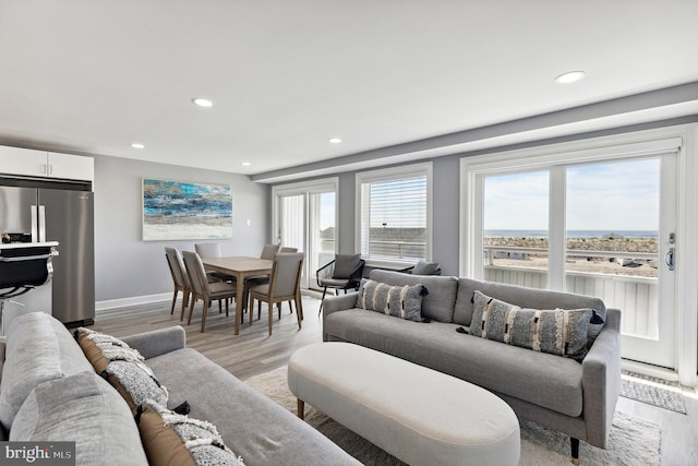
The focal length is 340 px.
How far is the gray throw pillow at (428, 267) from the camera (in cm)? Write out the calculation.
Opposite edges: (411, 270), (441, 270)
Real size ≈ 35.3 cm
Size in pixels = 441 − 411 = 30 px
Distance from the camera = focal length × real size ÷ size in pixels = 340 × 35.3 ÷ 30 = 400.1 cm
